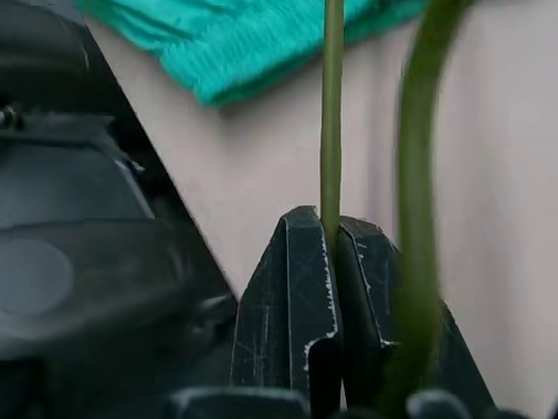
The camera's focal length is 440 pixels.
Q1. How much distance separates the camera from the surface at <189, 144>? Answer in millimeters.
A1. Estimated at 164 millimeters.

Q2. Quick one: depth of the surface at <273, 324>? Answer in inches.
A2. Estimated at 2.4 inches.

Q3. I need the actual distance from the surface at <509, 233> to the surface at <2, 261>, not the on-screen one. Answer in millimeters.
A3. They're about 298 millimeters apart.

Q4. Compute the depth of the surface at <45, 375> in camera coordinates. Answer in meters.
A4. Roughly 0.296 meters from the viewpoint.

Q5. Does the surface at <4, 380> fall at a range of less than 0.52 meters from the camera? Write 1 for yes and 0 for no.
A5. 1

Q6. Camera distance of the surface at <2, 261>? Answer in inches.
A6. Its depth is about 11.4 inches.

